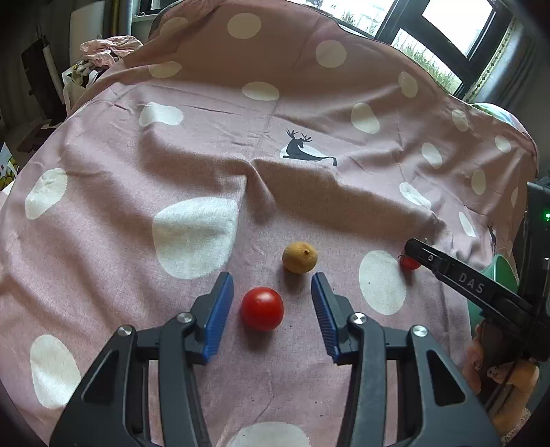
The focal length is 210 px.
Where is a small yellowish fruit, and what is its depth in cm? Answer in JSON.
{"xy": [300, 257], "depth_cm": 15.4}
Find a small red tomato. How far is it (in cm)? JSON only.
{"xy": [409, 263], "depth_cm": 19.7}
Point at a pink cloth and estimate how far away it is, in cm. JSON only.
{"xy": [138, 165], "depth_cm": 17.5}
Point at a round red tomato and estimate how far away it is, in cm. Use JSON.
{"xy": [262, 308], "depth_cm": 12.6}
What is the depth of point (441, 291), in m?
0.184
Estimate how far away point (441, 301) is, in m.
0.179
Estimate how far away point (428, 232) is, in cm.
22.3
